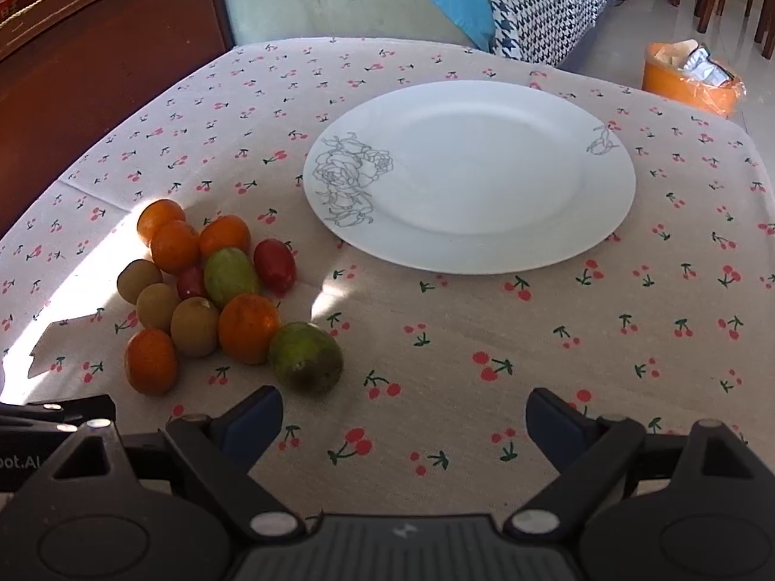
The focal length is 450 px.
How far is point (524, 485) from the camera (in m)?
0.153
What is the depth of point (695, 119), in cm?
30.7
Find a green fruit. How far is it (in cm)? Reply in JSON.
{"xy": [305, 357], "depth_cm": 16.9}
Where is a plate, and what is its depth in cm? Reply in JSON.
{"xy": [441, 177], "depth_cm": 26.5}
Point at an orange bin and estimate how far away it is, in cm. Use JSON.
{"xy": [663, 80], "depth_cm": 58.9}
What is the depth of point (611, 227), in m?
0.210
